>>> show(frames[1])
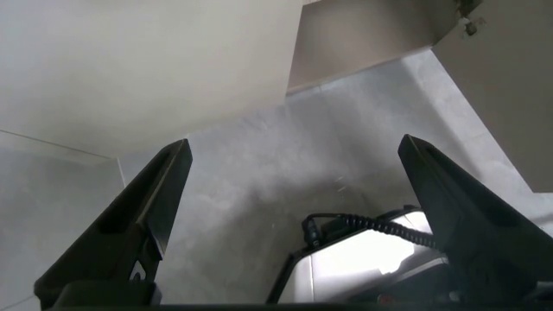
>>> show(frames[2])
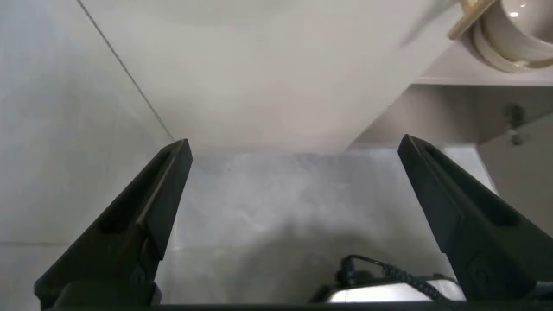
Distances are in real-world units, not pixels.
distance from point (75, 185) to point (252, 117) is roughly 27 cm
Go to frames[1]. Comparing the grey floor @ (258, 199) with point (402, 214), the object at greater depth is the grey floor @ (258, 199).
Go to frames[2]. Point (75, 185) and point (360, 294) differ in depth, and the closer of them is point (75, 185).
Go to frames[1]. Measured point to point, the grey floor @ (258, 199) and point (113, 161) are 36 cm apart.
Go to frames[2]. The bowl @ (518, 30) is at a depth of 41 cm.
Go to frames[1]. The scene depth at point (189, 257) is 68 cm.
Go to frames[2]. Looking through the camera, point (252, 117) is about 48 cm away.
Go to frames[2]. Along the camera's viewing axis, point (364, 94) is 43 cm out.
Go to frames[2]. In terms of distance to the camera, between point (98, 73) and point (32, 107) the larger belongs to point (98, 73).
